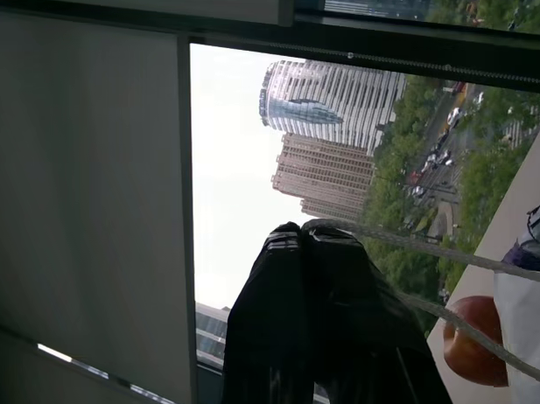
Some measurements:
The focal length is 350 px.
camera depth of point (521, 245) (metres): 0.24
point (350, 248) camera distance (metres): 0.08
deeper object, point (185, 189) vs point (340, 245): point (185, 189)
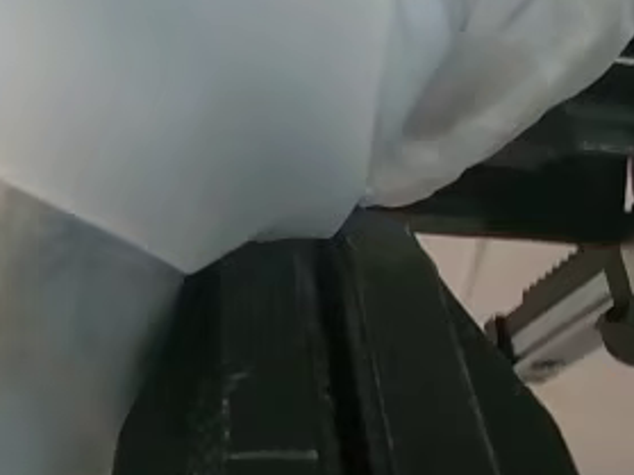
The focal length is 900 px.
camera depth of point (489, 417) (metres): 0.06
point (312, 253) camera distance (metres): 0.07
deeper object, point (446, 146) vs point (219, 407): point (446, 146)
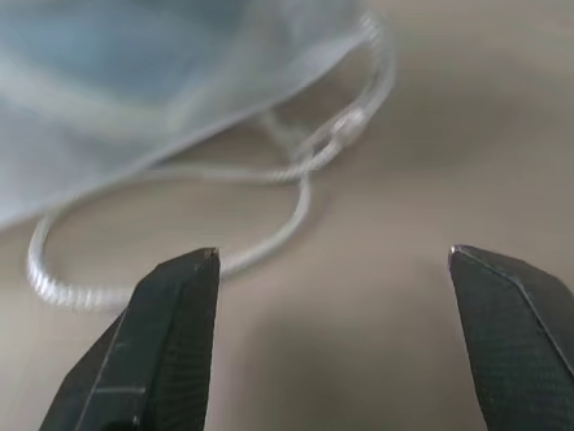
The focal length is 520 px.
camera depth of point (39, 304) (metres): 0.12
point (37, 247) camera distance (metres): 0.14
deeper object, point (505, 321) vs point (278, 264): point (278, 264)
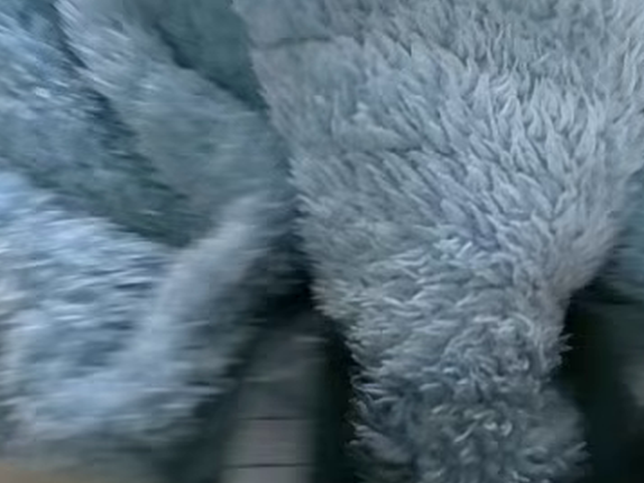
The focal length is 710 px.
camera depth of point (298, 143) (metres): 0.08
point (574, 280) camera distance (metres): 0.08
